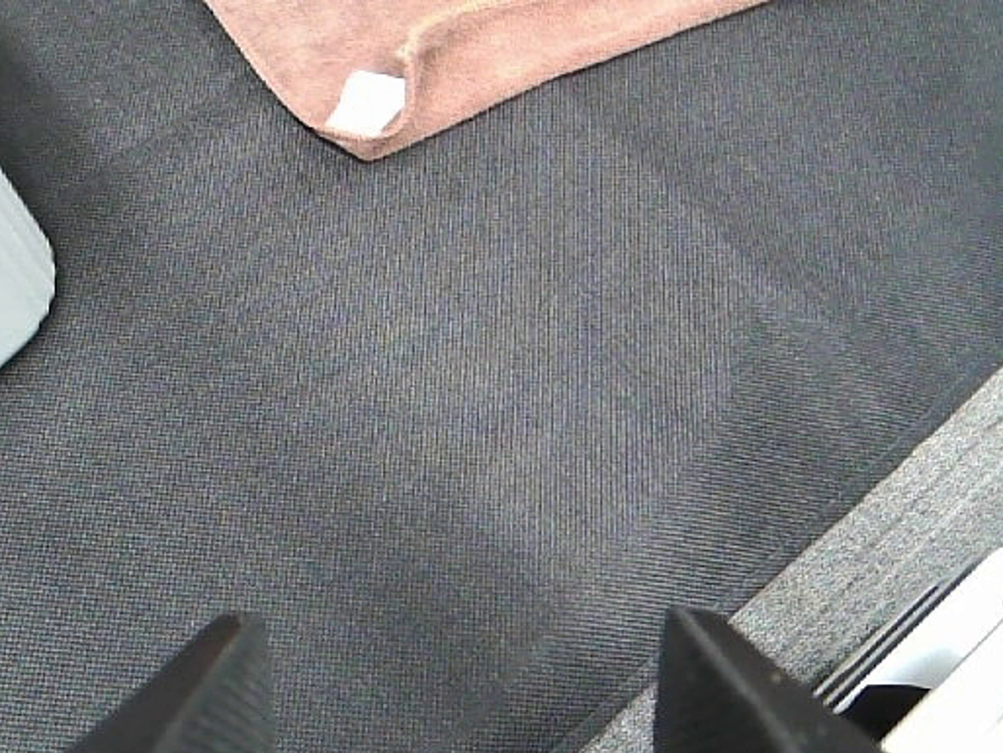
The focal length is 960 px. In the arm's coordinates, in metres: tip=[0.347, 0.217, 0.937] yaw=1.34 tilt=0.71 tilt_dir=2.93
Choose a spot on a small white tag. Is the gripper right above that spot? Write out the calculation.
Small white tag: at (368, 102)
Spot straight below the gripper: (457, 741)
Gap right in the image ≈ -0.037 m
Gap up in the image ≈ 0.251 m
Image right, in the arm's axes = (cos(yaw), sin(yaw)) = (cos(1.34), sin(1.34)) = (0.229, 0.973)
Image up, in the arm's axes = (-sin(yaw), cos(yaw)) = (-0.973, 0.229)
Move = gap right × image right + gap up × image up = -0.037 × (0.229, 0.973) + 0.251 × (-0.973, 0.229) = (-0.253, 0.021) m
New position = tip + move = (0.347, 0.217) + (-0.253, 0.021) = (0.094, 0.238) m
Distance to move = √((-0.253)² + 0.021²) = 0.254 m
Lined up (within 0.02 m)? 0.254 ≥ 0.02, so no
